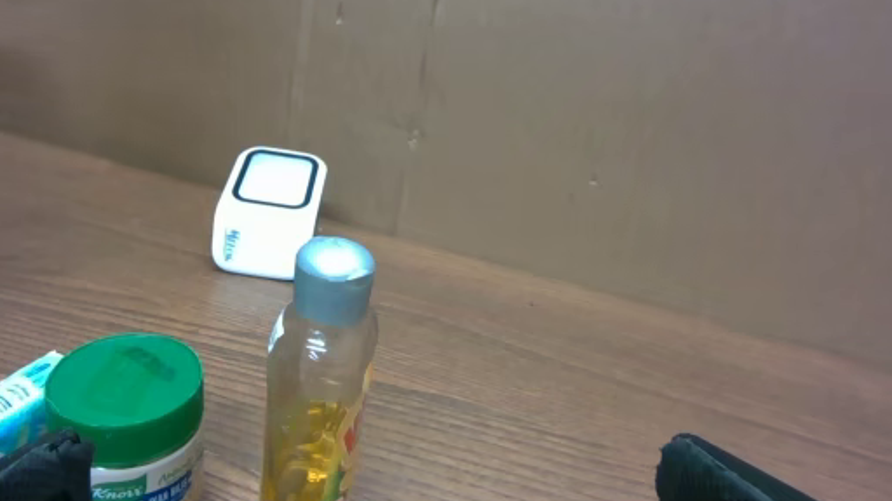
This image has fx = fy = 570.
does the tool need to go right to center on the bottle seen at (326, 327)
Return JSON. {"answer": false}
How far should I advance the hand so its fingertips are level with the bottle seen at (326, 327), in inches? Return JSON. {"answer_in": 4.5}
